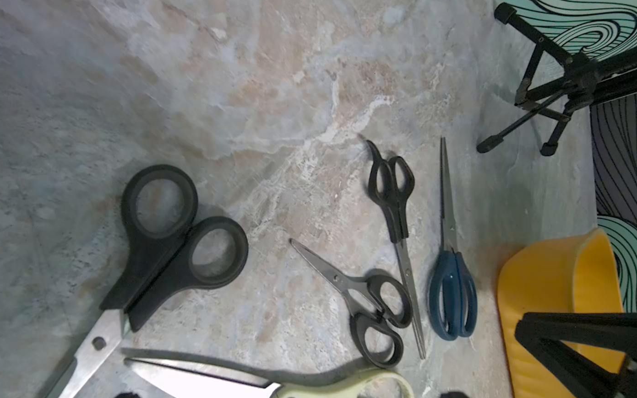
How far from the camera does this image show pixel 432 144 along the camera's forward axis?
0.976 feet

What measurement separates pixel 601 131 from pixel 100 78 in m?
0.868

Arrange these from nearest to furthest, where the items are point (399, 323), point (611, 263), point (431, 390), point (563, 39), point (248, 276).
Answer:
point (248, 276)
point (399, 323)
point (431, 390)
point (611, 263)
point (563, 39)

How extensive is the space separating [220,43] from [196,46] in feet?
0.047

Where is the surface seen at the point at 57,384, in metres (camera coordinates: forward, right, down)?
(0.104, -0.102, 0.067)

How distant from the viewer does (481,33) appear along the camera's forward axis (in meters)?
0.392

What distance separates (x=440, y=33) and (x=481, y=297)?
24.8cm

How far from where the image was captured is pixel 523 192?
0.416m

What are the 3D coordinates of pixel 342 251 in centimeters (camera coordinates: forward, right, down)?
(20.9, 1.5, 3.5)

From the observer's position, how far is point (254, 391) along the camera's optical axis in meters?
0.151

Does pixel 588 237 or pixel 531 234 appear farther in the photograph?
pixel 531 234

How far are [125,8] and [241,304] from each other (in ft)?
0.480

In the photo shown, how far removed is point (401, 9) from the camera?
0.295 meters

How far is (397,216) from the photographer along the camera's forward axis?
242 millimetres

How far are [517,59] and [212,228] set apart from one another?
1.540 ft

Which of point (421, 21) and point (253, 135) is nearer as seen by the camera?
point (253, 135)

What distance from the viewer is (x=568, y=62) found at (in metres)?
0.366

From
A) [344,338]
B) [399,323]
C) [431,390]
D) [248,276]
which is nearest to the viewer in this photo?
[248,276]

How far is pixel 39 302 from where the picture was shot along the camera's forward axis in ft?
0.350

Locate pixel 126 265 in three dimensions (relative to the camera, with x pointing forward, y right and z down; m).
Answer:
(0.125, -0.084, 0.027)

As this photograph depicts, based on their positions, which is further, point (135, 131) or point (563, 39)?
point (563, 39)

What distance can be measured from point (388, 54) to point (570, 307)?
10.07 inches

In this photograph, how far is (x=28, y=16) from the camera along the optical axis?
0.122m
